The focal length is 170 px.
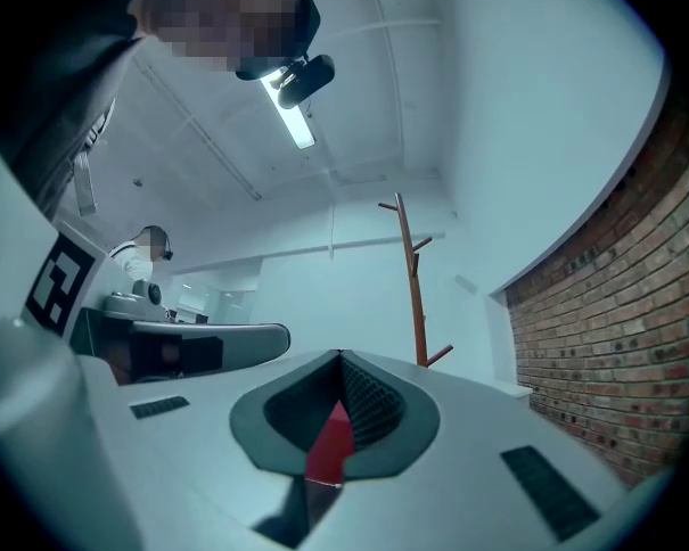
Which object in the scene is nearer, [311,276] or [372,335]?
[372,335]

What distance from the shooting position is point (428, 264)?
60.20 inches

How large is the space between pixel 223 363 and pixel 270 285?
2094 mm

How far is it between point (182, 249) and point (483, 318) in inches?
202.43

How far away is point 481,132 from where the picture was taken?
809 millimetres

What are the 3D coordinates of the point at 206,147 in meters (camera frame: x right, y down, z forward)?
(-2.036, -1.887, 1.773)

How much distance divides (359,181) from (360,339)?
1.971 meters

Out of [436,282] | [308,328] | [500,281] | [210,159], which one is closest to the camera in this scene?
[500,281]

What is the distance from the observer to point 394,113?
143.3 cm

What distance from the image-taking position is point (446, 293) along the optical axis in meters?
1.385

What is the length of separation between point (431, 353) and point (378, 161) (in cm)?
224.7

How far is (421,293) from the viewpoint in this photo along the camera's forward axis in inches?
57.45

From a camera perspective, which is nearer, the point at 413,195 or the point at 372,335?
the point at 372,335

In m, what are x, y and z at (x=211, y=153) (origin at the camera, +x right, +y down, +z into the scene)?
(-2.011, -1.843, 1.877)

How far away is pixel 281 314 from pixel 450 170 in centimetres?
240.4

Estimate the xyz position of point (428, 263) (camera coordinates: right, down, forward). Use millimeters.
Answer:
(792, -110, 1534)

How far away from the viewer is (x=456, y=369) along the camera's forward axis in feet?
3.728

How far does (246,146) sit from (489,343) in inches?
137.01

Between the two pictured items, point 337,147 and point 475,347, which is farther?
point 337,147

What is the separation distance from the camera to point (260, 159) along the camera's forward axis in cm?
209.7

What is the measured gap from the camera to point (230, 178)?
237.7 centimetres

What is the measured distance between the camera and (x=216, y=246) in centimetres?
258.9

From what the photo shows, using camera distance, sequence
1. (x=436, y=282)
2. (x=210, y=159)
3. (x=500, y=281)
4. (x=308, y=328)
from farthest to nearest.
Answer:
(x=210, y=159)
(x=308, y=328)
(x=436, y=282)
(x=500, y=281)
